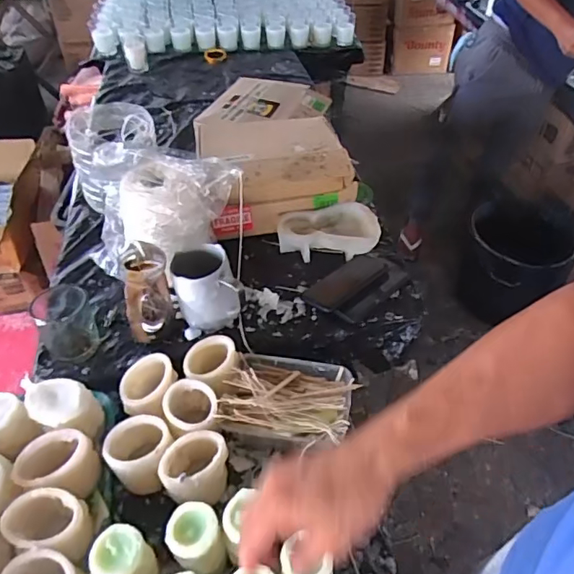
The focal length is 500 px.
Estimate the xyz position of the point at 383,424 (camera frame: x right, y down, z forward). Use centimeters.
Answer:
(8.1, 11.2, 42.3)

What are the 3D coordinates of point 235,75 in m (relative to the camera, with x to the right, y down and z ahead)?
(-0.147, -0.607, 1.388)

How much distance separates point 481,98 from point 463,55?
17.3 centimetres

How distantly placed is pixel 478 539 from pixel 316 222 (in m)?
0.887

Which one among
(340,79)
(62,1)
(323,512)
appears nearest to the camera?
(323,512)

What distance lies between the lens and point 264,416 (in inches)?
26.36

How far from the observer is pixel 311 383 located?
2.329 ft

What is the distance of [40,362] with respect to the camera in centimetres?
75.1

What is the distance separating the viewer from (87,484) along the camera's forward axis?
647 millimetres

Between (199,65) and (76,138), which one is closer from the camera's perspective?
(76,138)

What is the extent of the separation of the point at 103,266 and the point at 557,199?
155.2 centimetres

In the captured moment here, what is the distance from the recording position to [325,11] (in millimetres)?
1586

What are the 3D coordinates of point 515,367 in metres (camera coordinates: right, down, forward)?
(0.188, 0.065, 0.403)

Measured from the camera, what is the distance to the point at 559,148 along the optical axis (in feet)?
5.524

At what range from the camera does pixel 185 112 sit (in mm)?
1255

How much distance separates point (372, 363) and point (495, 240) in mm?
921

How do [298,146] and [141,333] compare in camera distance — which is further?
[298,146]

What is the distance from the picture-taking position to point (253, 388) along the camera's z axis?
69.1 cm

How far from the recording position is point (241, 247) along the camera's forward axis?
91.5 cm

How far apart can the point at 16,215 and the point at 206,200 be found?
957mm

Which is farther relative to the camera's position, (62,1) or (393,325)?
(62,1)

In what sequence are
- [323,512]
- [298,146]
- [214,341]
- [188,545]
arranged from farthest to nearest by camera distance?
[298,146]
[214,341]
[188,545]
[323,512]

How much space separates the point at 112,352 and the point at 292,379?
0.265 meters
